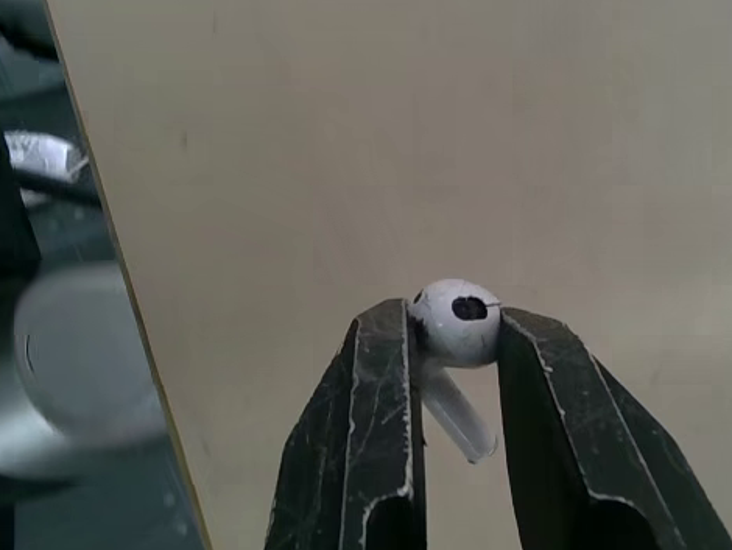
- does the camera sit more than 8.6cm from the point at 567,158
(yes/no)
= Yes.
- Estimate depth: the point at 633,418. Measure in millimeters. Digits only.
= 65
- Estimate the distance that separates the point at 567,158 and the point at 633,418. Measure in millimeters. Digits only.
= 70
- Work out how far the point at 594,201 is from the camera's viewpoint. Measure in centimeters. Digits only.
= 11.9
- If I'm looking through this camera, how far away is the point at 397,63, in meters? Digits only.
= 0.130
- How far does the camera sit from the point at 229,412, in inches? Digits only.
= 4.8
